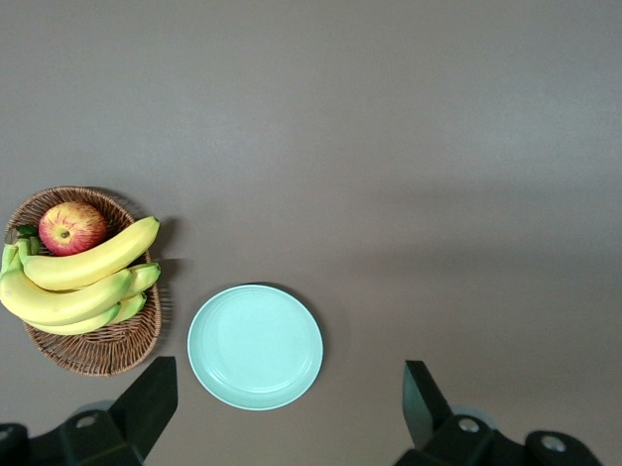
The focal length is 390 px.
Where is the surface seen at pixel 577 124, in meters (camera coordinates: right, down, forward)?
(0.363, -0.148, 0.516)

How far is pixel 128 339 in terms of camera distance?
0.578 metres

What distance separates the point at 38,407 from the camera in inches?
24.35

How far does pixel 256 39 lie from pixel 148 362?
502 millimetres

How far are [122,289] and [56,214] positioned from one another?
126mm

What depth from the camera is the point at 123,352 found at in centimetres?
57.5

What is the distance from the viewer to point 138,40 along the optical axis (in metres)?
0.514

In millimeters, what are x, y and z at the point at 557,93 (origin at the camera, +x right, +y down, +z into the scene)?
(331, -187, 510)

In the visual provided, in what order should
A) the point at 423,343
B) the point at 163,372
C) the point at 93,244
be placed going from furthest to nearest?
the point at 423,343 > the point at 93,244 > the point at 163,372

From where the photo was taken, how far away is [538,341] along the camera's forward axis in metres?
0.573

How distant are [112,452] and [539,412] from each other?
2.268ft

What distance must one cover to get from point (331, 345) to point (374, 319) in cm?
7.6

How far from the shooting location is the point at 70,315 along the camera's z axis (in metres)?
0.468

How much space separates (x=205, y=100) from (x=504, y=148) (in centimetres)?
41.4

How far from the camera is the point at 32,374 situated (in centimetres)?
60.7

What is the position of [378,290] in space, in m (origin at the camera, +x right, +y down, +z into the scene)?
(0.099, 0.084, 0.566)

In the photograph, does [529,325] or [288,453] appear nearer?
[529,325]

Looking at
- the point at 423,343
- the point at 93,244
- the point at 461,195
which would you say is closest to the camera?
the point at 93,244

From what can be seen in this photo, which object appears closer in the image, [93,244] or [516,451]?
[516,451]

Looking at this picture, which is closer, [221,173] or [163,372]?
[163,372]

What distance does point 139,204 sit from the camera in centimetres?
55.3

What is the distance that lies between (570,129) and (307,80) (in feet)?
1.200

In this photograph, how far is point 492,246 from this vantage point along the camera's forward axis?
549 mm
